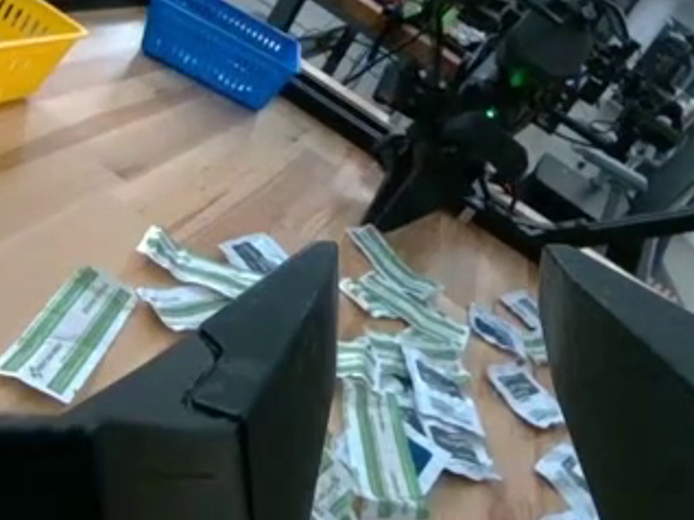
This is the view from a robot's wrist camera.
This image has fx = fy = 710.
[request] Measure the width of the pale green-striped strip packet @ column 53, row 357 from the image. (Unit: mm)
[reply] 34 millimeters
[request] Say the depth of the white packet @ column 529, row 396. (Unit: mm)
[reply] 496 millimeters
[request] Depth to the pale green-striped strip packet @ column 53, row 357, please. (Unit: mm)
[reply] 302 millimeters
